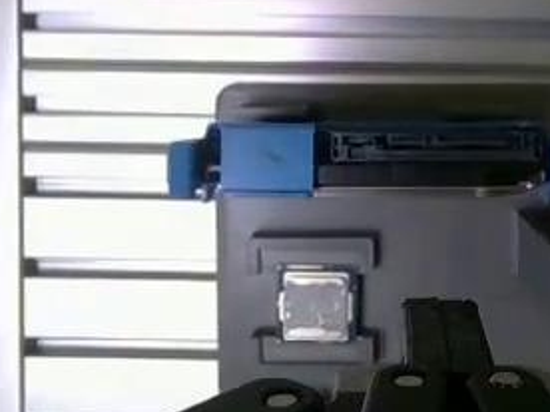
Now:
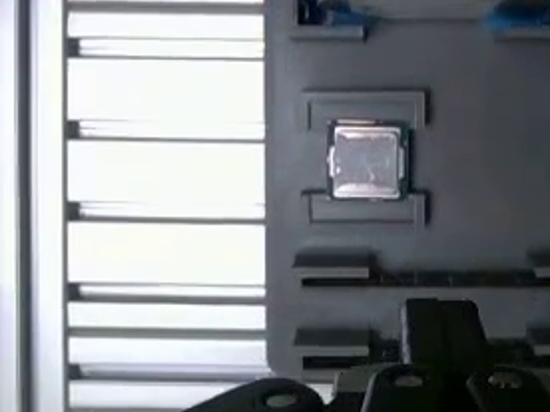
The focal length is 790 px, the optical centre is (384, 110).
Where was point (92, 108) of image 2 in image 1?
[48, 247]
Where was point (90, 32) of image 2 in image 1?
[46, 172]
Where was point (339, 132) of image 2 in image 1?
[288, 278]
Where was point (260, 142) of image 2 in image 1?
[213, 279]
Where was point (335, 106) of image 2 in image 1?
[285, 251]
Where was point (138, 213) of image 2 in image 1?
[95, 346]
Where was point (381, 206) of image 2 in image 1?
[330, 348]
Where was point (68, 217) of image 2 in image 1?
[27, 350]
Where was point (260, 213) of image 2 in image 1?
[213, 347]
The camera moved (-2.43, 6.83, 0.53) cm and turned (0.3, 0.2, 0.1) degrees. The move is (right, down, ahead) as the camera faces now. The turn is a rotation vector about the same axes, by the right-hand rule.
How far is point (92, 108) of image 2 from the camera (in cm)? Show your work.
Match in image 1: (48, 247)
Lens distortion: small
Corrected for the turn = (48, 247) rotated by (-0.3, -0.2, -0.1) degrees = (45, 252)
Disparity in y = 252 - 108 = 144 px
Pixels from centre = 252 - 110 = 142 px
Depth = (focal length * move down - pixels from centre * move ahead) / disparity = (790 * 6.83 - 142 * 0.53) / 144 = (5395.7 - 75.26) / 144 = 5320.44 / 144 = 36.9 cm
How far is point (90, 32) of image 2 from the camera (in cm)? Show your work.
Match in image 1: (46, 172)
Lens distortion: small
Corrected for the turn = (46, 172) rotated by (-0.3, -0.2, -0.1) degrees = (43, 177)
Disparity in y = 177 - 32 = 145 px
Pixels from centre = 177 - 110 = 67 px
Depth = (focal length * move down - pixels from centre * move ahead) / disparity = (790 * 6.83 - 67 * 0.53) / 145 = (5395.7 - 35.51) / 145 = 5360.19 / 145 = 37.0 cm
